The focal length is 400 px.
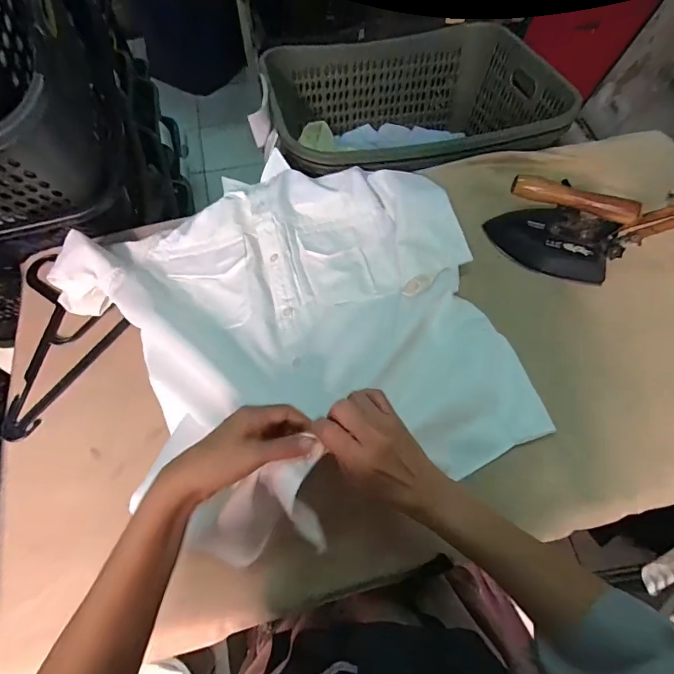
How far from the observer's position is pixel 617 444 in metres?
0.51

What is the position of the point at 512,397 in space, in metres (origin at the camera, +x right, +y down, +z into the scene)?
(0.228, 0.078, 0.522)

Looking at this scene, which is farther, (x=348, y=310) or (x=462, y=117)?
(x=462, y=117)

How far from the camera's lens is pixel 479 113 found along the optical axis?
1.00 m

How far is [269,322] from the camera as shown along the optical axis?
20.91 inches

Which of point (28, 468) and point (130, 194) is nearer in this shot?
point (28, 468)

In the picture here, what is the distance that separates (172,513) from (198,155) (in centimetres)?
193.6

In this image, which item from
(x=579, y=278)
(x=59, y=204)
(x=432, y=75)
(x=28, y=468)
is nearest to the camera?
(x=28, y=468)

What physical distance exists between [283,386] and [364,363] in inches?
3.83

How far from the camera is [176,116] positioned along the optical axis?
6.018ft

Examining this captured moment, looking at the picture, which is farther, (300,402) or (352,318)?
(352,318)

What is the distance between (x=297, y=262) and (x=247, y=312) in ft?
0.34

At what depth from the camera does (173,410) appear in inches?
20.20

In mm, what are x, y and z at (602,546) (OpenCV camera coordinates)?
(788, 623, 1192)

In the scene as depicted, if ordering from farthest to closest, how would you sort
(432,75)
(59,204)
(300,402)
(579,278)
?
(432,75) → (579,278) → (59,204) → (300,402)

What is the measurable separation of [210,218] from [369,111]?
2.136ft

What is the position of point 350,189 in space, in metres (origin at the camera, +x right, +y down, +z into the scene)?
(0.021, -0.230, 0.628)

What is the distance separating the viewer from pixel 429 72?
3.281ft

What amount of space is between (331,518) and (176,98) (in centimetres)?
213.9

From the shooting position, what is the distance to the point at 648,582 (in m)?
0.56

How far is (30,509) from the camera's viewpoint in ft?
1.56

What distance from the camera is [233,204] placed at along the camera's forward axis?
0.60m

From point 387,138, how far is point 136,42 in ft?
5.84
